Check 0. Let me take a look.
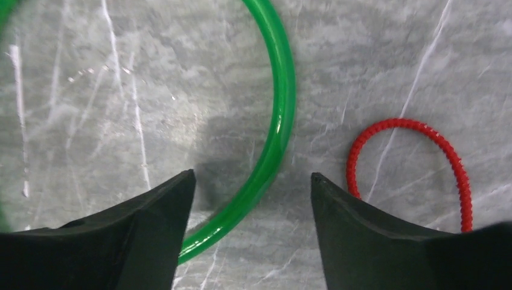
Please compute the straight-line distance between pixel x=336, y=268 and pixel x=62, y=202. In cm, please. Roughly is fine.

About 17 centimeters

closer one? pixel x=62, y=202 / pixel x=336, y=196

Pixel x=336, y=196

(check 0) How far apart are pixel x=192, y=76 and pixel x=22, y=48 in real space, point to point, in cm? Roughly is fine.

About 10 centimeters

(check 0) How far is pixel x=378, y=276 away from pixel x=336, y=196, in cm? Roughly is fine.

About 4 centimeters

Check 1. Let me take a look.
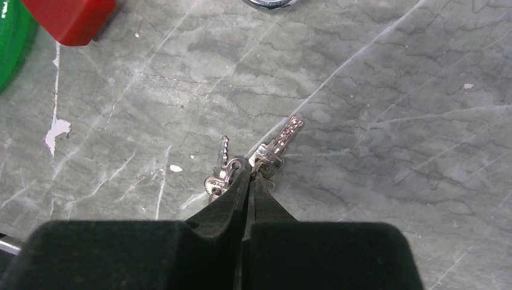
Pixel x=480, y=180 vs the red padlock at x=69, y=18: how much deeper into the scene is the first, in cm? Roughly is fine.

About 3 centimeters

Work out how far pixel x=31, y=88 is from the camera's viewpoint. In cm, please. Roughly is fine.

About 16 centimeters

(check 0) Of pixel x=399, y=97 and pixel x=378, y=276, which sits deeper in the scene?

Pixel x=399, y=97

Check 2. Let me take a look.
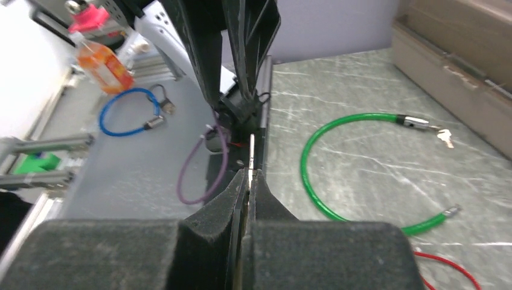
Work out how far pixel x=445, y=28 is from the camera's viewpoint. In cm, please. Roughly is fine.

About 47 centimeters

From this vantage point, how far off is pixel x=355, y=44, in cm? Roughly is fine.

About 73 centimeters

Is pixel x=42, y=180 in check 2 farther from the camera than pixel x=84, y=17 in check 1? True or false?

True

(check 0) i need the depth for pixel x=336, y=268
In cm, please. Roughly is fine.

About 10 centimeters

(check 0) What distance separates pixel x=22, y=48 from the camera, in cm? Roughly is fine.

About 15 centimeters

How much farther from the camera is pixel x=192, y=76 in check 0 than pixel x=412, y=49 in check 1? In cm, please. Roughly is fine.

2 centimeters

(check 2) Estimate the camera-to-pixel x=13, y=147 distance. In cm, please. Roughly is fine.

About 78 centimeters

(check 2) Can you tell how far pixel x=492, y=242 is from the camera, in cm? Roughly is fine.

About 39 centimeters

